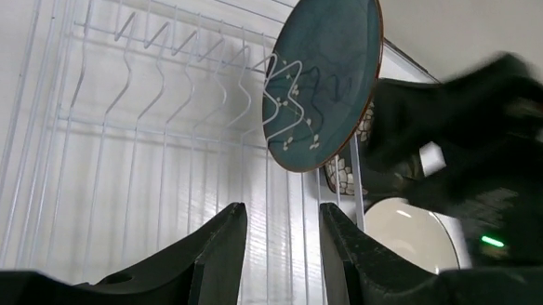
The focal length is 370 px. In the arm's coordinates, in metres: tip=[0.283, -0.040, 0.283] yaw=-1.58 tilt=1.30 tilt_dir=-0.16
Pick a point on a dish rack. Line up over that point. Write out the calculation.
Dish rack: at (135, 126)
Spot straight below the gripper: (160, 269)
Error right in the image ~ -0.046 m
Error up in the image ~ 0.149 m
Image right, in the arm's axes = (cos(yaw), sin(yaw)) = (cos(-1.58), sin(-1.58)) = (-0.009, -1.000)
Image up, in the arm's axes = (-sin(yaw), cos(yaw)) = (1.000, -0.009)
Move = error right * image right + error up * image up = -0.046 * (-0.009, -1.000) + 0.149 * (1.000, -0.009) = (0.149, 0.045) m
New position = tip + move = (0.283, -0.040) + (0.149, 0.045) = (0.432, 0.005) m
Distance to move = sqrt(0.149**2 + 0.045**2) = 0.156 m
Lined up before the move (within 0.02 m)? 0.156 >= 0.02, so no
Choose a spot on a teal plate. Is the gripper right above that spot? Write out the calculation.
Teal plate: at (325, 66)
Spot straight below the gripper: (160, 269)
Error right in the image ~ 0.113 m
Error up in the image ~ 0.194 m
Image right, in the arm's axes = (cos(yaw), sin(yaw)) = (cos(-1.58), sin(-1.58)) = (-0.009, -1.000)
Image up, in the arm's axes = (-sin(yaw), cos(yaw)) = (1.000, -0.009)
Move = error right * image right + error up * image up = 0.113 * (-0.009, -1.000) + 0.194 * (1.000, -0.009) = (0.193, -0.115) m
New position = tip + move = (0.283, -0.040) + (0.193, -0.115) = (0.476, -0.155) m
Distance to move = sqrt(0.193**2 + (-0.115)**2) = 0.225 m
Lined up (within 0.02 m)? 0.225 >= 0.02, so no
